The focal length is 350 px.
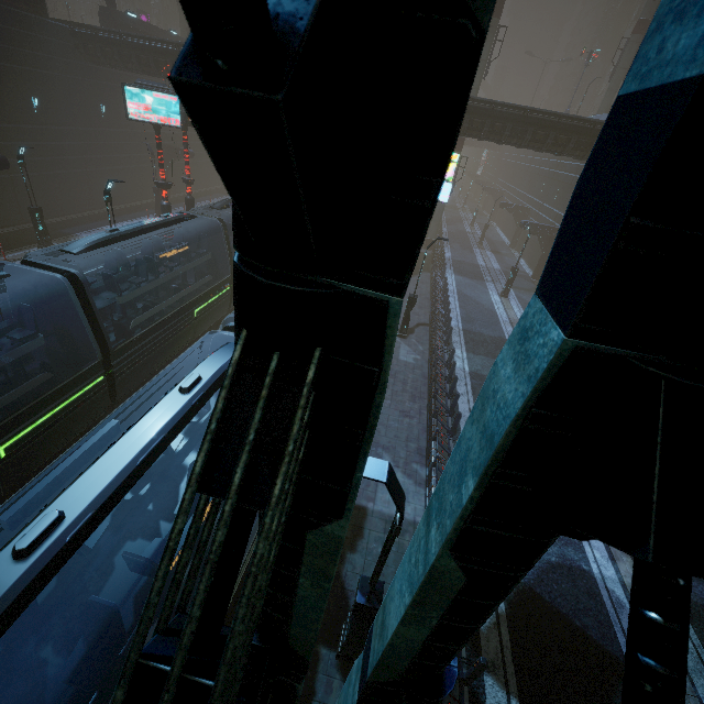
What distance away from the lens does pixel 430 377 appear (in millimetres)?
16219

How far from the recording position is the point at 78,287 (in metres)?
10.2

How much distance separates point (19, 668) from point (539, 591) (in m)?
10.6

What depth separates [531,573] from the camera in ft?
31.8

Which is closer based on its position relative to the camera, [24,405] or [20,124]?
[24,405]

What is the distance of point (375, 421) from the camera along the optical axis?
1107 mm

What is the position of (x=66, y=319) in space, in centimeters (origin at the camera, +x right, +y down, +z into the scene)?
(-834, -95, 1028)

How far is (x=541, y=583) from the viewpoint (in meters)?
9.51

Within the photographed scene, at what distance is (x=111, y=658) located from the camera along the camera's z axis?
4.21 metres

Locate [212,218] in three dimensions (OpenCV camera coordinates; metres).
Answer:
(-6.58, -6.32, 16.66)

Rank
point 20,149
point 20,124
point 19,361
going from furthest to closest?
point 20,124 → point 20,149 → point 19,361

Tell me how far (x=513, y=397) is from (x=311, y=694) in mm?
8922

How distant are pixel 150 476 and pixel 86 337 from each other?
6.66 meters

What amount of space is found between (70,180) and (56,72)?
686 centimetres

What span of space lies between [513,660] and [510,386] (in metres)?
10.2

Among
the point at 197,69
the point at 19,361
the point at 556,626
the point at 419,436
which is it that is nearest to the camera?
the point at 197,69

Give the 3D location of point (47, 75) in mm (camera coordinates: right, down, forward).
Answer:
(-20413, -18568, 23625)

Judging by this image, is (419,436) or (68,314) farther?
(419,436)

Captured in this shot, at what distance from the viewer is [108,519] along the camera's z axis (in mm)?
5828

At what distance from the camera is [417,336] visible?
799 inches

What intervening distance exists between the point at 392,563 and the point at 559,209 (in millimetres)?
37308

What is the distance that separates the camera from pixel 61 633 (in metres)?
4.68

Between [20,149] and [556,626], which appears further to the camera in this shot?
[20,149]
